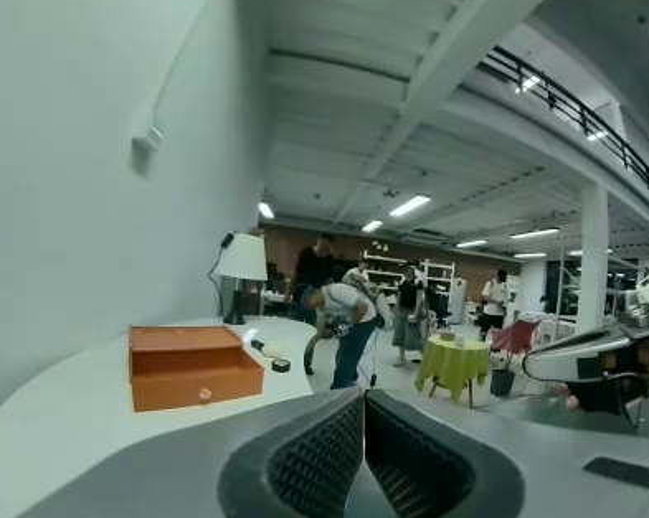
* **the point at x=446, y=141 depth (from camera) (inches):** 97.5
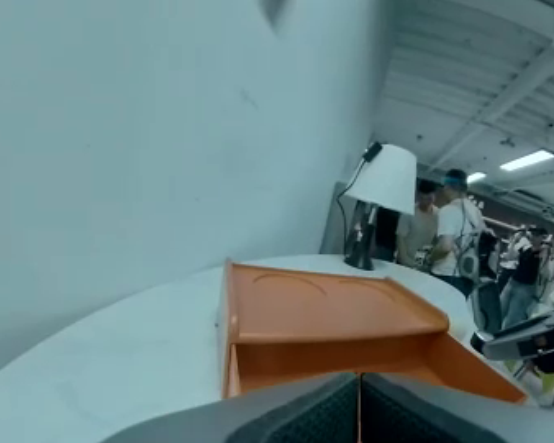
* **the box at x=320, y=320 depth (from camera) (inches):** 8.3
